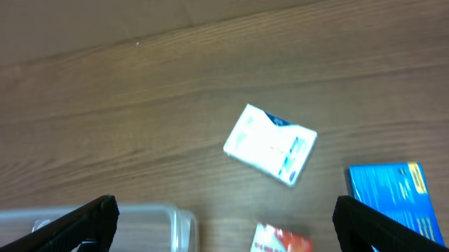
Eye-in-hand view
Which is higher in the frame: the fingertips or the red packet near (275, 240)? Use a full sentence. In the frame, the fingertips appear higher than the red packet near (275, 240).
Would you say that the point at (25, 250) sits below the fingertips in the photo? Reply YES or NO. YES.
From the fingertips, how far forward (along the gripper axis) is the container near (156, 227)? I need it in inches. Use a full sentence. In the pointing direction, the distance still to close between the jaws and the container near (156, 227) is 7.1 inches.
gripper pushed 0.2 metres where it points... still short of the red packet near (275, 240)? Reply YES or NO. NO
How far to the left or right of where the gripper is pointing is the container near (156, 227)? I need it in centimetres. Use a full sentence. The left/right displacement of the container near (156, 227) relative to the tool tip is 10.3 centimetres to the left.
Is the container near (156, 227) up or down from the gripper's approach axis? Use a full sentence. In the gripper frame, pointing straight at the container near (156, 227) requires the gripper to move down.
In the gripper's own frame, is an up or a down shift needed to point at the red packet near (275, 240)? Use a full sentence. To aim directly at the red packet near (275, 240), the end effector must shift, in its own frame, down.
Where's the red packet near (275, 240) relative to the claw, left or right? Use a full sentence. To line up with the red packet near (275, 240), the gripper must shift right.
